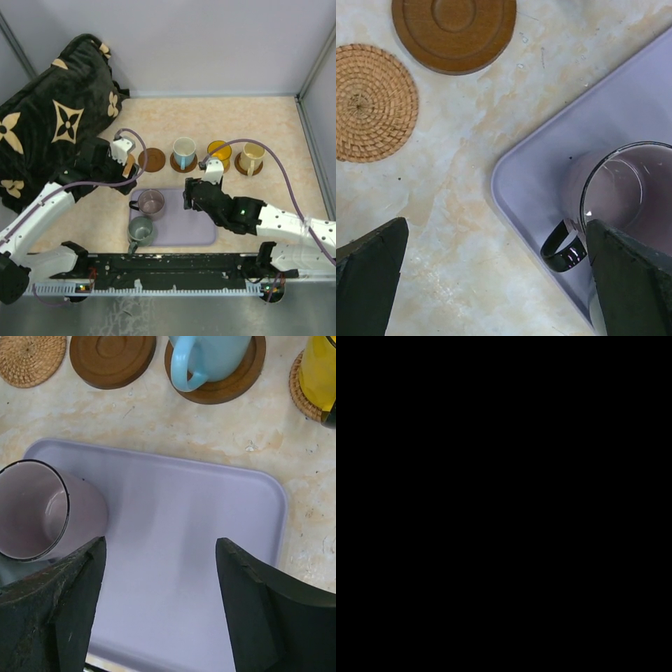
Measured at the fingertips, my distance to the woven coaster at (360,102) is 8.0 inches.
In the gripper's forward direction, the gap from the tips to the dark wooden coaster at (454,29) measures 7.9 inches.
To be in line with the purple cup at (645,199), the fingertips should slide 5.3 inches to the right.
For the fingertips to be even with the purple cup at (645,199), the arm must advance 3.6 inches.
To center on the dark wooden coaster at (454,29), the arm must translate left.
